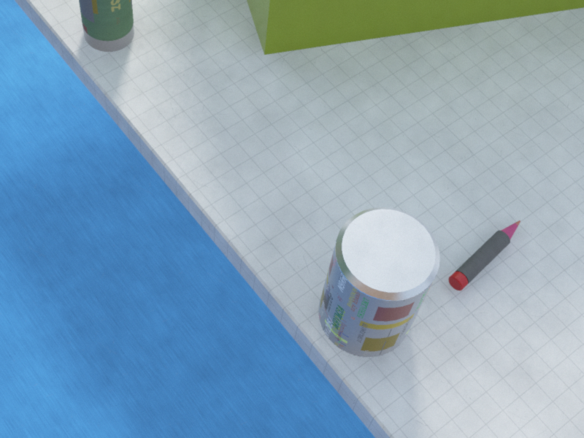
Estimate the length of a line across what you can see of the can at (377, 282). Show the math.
True size ≈ 7.1 cm
Opposite edges: (331, 260), (421, 304)
Size in pixels = √((421 - 331)² + (304 - 260)²) = 100 px
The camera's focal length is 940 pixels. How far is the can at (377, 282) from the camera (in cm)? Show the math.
Depth = focal length × true size / size in pixels = 940 × 7.1 / 100 = 66.7 cm
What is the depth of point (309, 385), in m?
1.369
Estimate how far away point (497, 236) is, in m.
0.782
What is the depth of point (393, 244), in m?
0.657
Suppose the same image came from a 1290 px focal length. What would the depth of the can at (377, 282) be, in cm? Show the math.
Depth = focal length × true size / size in pixels = 1290 × 7.1 / 100 = 91.6 cm
